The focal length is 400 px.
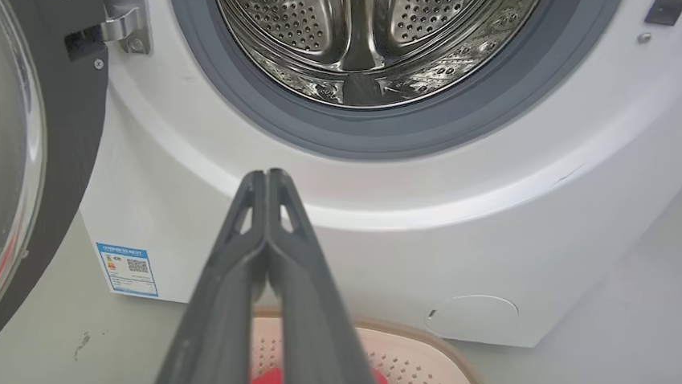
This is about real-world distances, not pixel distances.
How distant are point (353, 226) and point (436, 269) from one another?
0.12m

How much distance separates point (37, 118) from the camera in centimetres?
16.1

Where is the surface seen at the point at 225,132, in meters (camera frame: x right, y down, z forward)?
(-0.116, -0.058, 0.384)

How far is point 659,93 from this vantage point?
0.35 metres

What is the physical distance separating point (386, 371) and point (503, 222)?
0.21m

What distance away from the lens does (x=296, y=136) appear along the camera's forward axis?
38.9cm

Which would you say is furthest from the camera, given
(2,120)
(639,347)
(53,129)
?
(639,347)

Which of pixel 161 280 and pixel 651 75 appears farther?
pixel 161 280

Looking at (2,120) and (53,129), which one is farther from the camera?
(53,129)

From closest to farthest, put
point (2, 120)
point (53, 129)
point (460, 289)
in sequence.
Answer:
1. point (2, 120)
2. point (53, 129)
3. point (460, 289)

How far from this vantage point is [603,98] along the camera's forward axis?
0.36m

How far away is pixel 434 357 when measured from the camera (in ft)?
1.51

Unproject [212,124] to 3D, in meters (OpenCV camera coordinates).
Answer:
(-0.127, -0.067, 0.377)

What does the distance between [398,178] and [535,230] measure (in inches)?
5.84

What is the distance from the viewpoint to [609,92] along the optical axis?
360mm

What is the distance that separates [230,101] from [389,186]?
0.612ft

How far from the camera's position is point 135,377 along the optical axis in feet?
1.66

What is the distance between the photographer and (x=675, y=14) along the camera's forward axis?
31.5cm

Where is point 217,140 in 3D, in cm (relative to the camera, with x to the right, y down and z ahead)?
(-12.6, -5.1, 39.0)

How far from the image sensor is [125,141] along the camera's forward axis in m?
0.36

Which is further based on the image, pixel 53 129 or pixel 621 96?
pixel 621 96

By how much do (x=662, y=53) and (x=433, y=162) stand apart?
194mm

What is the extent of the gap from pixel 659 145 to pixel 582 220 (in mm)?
98
